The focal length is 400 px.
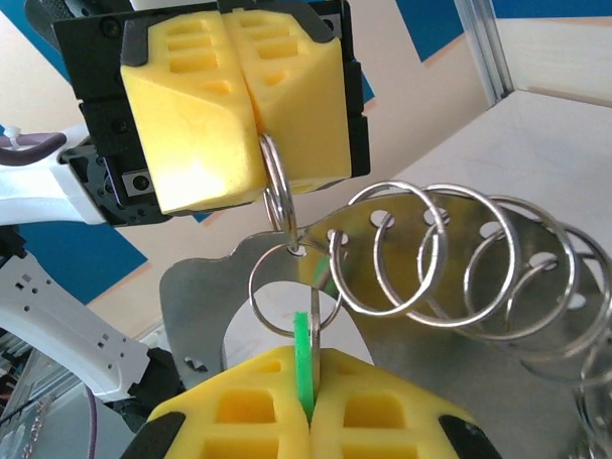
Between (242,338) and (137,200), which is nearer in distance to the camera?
(137,200)

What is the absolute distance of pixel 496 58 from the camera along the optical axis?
0.753 metres

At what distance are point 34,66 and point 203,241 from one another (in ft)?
1.267

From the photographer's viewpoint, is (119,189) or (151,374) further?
(151,374)

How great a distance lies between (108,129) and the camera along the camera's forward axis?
0.463 ft

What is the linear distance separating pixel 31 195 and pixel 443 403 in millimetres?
293

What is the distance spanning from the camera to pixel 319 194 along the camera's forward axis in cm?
79.6

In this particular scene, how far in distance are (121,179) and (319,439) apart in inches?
5.20

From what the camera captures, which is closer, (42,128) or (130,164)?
(130,164)

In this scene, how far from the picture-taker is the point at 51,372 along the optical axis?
902 mm

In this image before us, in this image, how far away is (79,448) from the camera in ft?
2.204

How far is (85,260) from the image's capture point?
0.735 metres

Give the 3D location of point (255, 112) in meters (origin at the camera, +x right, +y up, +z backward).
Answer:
(-0.009, 0.021, -0.071)

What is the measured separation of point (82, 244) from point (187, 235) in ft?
0.607

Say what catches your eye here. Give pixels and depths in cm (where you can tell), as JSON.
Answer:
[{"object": "keyring", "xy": [409, 288]}, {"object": "green key", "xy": [302, 361], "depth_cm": 6.9}]

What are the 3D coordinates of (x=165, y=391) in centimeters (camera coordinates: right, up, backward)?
(-17.3, -20.0, -48.6)

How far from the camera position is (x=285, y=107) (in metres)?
0.074

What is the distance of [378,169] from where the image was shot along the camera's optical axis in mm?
815
